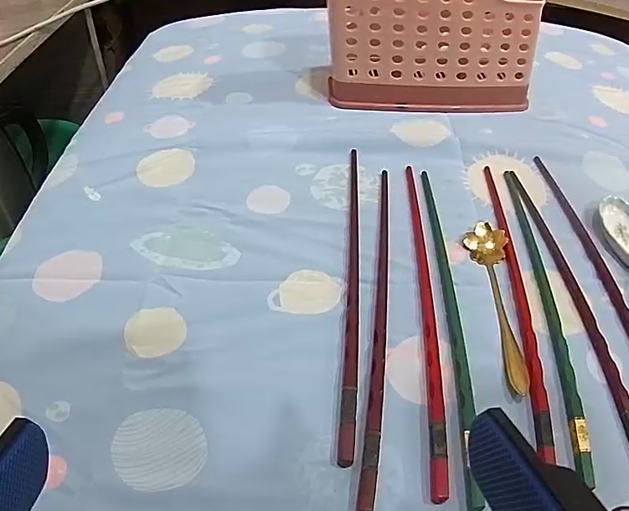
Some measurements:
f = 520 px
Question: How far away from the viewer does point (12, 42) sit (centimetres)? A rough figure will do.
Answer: 44 centimetres

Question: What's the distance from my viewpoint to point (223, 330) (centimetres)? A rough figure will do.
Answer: 28 centimetres

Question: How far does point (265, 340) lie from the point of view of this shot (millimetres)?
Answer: 273 millimetres

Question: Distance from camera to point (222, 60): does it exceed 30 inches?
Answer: No

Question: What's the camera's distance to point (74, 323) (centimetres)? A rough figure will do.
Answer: 28 centimetres

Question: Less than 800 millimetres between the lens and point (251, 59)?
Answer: Yes

